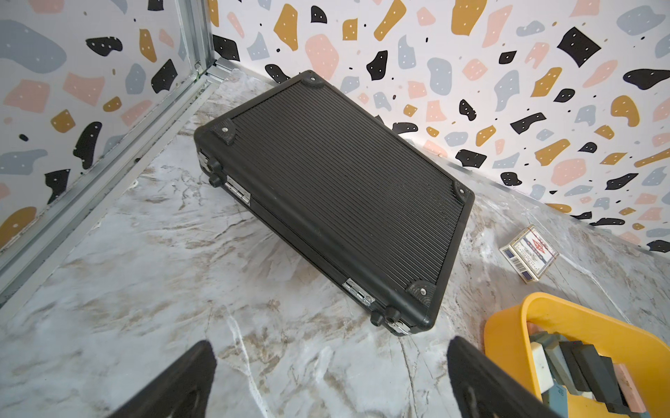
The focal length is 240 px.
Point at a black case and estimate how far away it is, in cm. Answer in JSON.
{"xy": [354, 198], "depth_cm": 25.6}
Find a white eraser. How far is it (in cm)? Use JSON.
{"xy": [545, 380], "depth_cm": 25.5}
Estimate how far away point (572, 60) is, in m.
0.323
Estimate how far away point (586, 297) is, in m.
0.378
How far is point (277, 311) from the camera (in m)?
0.237
